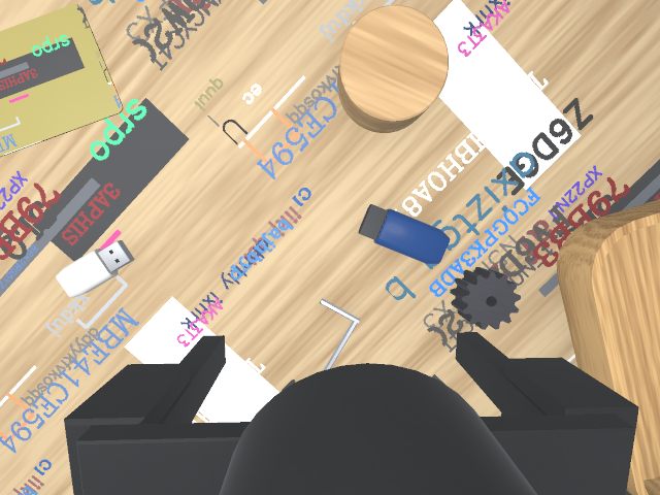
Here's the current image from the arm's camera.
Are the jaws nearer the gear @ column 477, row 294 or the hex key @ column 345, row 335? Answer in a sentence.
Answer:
Of the hex key @ column 345, row 335 and the gear @ column 477, row 294, the fingertips are closer to the hex key.
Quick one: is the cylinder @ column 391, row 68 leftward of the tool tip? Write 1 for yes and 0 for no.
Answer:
0
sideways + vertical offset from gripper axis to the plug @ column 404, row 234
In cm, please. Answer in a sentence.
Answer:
To line the gripper up with the plug @ column 404, row 234, it should move 3.3 cm right and 4.7 cm up.
